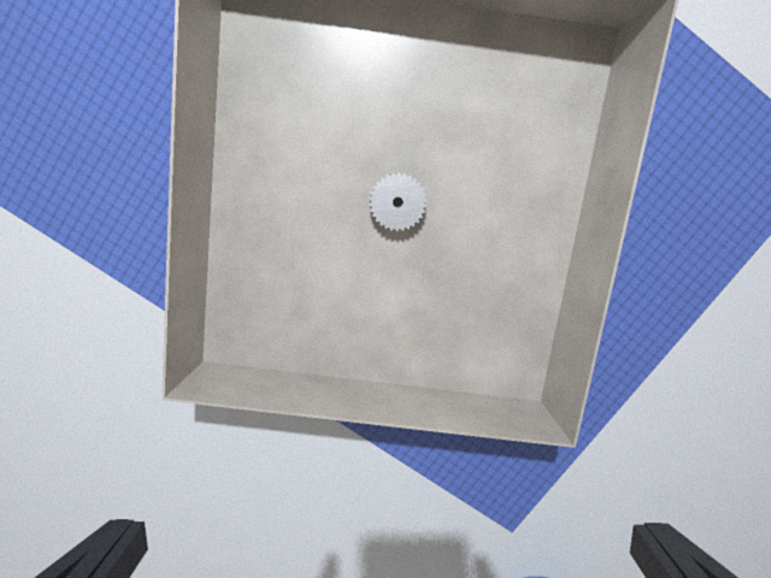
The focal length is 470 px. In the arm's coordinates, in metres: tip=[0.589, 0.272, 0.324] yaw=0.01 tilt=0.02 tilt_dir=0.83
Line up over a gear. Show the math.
Gear: at (402, 212)
Going straight down, the gripper lands at: (383, 261)
Gap right in the picture ≈ 0.015 m
Gap up in the picture ≈ 0.042 m
Picture right, in the arm's axes = (cos(yaw), sin(yaw)) = (cos(0.01), sin(0.01)) = (1.000, 0.010)
Picture up, in the arm's axes = (-sin(yaw), cos(yaw)) = (-0.010, 1.000)
Move = gap right × picture right + gap up × picture up = 0.015 × (1.000, 0.010) + 0.042 × (-0.010, 1.000) = (0.015, 0.042) m
Goal = tip + move = (0.589, 0.272) + (0.015, 0.042) = (0.604, 0.314) m
Length of the move = √(0.015² + 0.042²) = 0.045 m
Lined up to begin with (within 0.02 m)? 0.045 ≥ 0.02, so no
